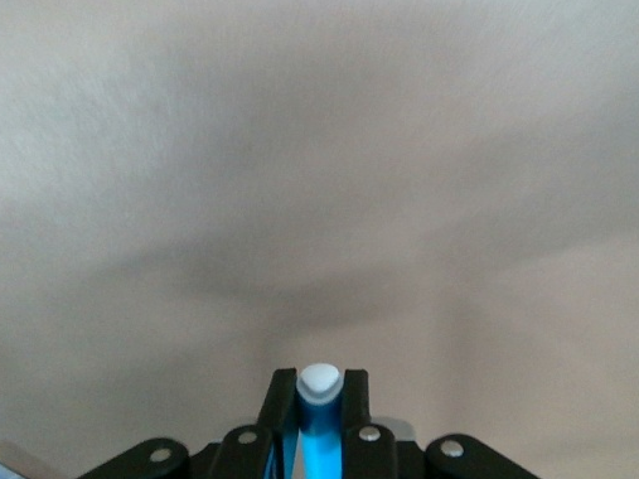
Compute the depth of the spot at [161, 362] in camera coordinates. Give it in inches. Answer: 11.0 in from the camera.
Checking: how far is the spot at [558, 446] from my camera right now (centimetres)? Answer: Roughly 26.4 cm from the viewpoint.
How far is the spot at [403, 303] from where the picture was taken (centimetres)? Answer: It's 23.8 cm away.
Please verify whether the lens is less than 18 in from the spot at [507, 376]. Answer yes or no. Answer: Yes.
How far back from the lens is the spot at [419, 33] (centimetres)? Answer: It's roughly 18.3 cm from the lens.
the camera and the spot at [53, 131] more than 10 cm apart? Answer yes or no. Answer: Yes.
